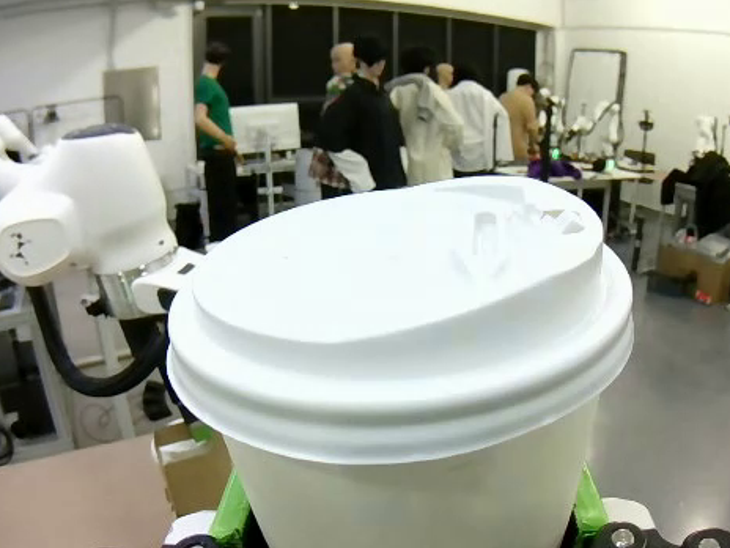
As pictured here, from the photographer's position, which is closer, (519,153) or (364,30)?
(519,153)

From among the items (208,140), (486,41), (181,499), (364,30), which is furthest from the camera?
(486,41)

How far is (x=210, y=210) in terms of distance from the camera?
4.399 meters

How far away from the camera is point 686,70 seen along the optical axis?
5.144 m

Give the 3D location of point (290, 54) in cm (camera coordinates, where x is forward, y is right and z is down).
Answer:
(652.9, -90.4, -265.8)

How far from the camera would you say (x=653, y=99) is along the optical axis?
5686 mm

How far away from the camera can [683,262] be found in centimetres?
412.5

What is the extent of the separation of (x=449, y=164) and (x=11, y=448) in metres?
2.852

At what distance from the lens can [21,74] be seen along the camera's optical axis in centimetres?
510.7

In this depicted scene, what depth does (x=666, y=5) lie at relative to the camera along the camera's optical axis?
17.074ft

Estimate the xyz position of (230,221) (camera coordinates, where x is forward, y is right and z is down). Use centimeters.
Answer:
(443.5, -106.5, -42.4)

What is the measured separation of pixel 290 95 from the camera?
6.671 metres

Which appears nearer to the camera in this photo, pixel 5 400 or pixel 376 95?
pixel 5 400

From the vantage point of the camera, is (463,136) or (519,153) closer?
(463,136)

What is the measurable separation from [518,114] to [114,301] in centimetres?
480.0

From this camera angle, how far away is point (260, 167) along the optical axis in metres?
5.228

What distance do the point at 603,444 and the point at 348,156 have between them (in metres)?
1.965

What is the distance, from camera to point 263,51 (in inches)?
250.34

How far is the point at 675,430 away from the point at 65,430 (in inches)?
109.75

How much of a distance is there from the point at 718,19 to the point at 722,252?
260.6 cm

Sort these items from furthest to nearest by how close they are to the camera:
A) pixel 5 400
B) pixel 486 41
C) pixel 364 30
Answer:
pixel 486 41 > pixel 364 30 > pixel 5 400

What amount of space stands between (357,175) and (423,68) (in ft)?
3.027

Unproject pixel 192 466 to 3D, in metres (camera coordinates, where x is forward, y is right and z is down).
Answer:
(0.617, -0.202, 0.221)
